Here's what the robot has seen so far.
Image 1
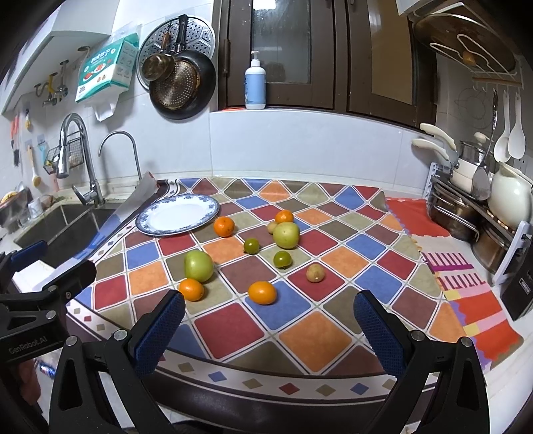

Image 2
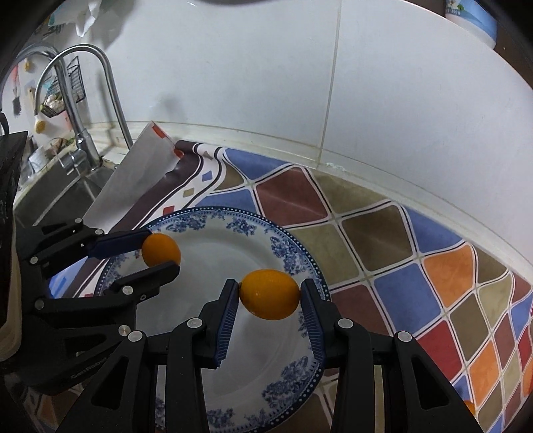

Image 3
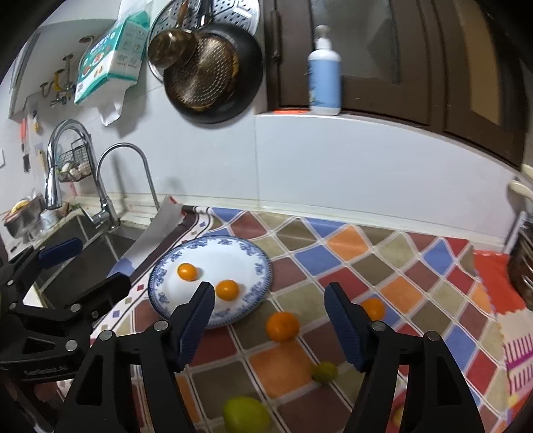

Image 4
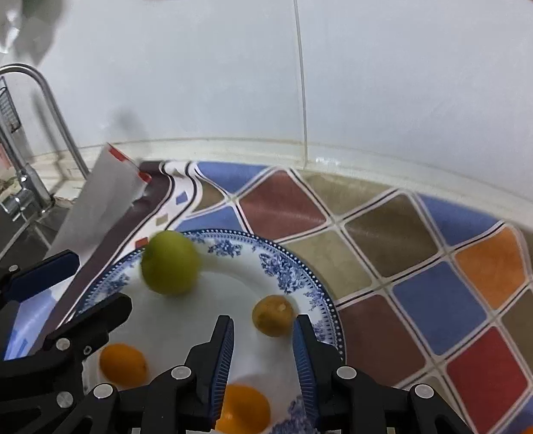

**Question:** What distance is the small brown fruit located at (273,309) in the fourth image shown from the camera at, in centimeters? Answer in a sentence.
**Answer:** The depth is 16.0cm.

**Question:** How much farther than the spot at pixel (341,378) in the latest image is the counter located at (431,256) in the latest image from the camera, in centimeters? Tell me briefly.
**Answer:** by 13.2cm

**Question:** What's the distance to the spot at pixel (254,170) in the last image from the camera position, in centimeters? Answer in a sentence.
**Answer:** The spot at pixel (254,170) in the last image sits about 24.6cm away.

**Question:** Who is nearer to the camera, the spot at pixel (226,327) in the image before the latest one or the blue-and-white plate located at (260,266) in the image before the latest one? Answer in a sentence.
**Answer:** That's the spot at pixel (226,327) in the image before the latest one.

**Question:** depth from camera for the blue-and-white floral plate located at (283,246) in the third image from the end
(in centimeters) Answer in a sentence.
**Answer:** It's 18.6cm away.

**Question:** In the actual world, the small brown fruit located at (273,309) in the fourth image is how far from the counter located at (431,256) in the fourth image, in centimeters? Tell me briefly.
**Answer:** Roughly 14.8cm in a straight line.

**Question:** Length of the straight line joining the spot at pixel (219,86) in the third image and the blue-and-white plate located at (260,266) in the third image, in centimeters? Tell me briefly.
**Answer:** Around 33.1cm.

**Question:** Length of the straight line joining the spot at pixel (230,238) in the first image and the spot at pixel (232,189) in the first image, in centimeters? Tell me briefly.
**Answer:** Around 24.0cm.

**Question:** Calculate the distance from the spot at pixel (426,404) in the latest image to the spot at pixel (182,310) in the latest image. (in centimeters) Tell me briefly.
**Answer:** Straight line: 17.7cm.

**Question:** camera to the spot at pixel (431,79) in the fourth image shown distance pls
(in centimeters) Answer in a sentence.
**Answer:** It's about 15.3cm away.

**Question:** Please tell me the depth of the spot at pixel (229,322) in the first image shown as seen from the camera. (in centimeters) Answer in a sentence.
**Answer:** Its depth is about 24.1cm.

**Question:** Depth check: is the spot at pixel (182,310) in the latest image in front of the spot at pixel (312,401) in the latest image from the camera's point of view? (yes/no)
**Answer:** No.

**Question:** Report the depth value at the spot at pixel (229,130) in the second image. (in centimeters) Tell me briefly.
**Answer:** 24.3cm.

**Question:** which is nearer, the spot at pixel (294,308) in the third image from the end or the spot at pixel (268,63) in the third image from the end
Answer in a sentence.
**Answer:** The spot at pixel (294,308) in the third image from the end is closer to the camera.

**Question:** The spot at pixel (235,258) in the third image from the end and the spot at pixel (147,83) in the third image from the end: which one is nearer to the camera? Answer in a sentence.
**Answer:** The spot at pixel (235,258) in the third image from the end is nearer.

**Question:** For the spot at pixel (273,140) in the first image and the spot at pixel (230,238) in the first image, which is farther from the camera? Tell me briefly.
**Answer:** The spot at pixel (273,140) in the first image.

